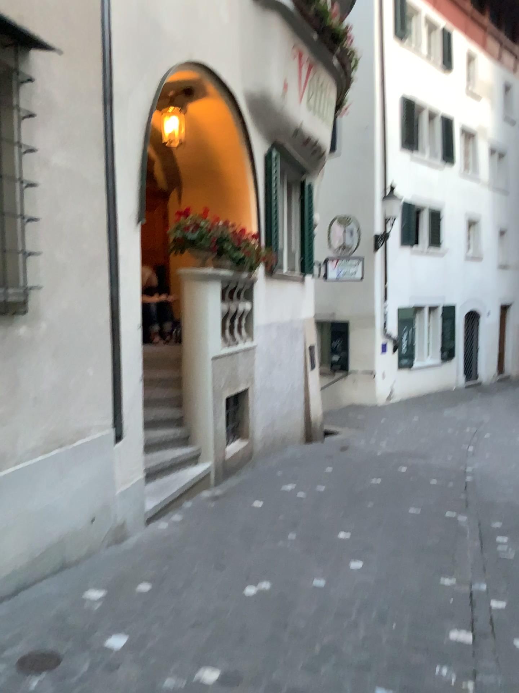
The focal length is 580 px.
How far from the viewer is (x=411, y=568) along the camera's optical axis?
156 inches

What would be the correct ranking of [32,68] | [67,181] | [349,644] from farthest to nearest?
1. [67,181]
2. [32,68]
3. [349,644]

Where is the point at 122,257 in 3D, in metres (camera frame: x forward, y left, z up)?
(4.19, 0.99, 0.59)

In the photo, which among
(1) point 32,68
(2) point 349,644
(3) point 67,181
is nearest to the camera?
(2) point 349,644

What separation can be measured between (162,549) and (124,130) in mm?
3043

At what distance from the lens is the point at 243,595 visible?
133 inches

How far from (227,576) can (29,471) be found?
54.7 inches

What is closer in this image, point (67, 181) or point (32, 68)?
point (32, 68)

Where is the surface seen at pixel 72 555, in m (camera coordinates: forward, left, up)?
(3.67, 1.18, -1.37)

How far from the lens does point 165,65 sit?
15.4 ft

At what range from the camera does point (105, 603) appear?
3117mm

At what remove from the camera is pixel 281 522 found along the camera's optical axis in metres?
4.66

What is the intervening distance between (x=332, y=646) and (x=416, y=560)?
4.91 ft

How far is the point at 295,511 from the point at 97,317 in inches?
92.6

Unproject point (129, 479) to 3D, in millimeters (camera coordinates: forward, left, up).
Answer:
(4383, 979, -1065)

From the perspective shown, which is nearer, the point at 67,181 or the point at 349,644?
the point at 349,644

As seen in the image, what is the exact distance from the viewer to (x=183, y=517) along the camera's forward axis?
478 centimetres

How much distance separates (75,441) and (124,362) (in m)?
0.76

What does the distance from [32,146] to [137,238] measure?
50.8 inches

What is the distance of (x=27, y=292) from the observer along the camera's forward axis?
3250mm

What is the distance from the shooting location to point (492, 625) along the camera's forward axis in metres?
3.19

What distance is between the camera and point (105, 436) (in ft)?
13.3

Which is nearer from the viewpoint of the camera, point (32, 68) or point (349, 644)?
point (349, 644)
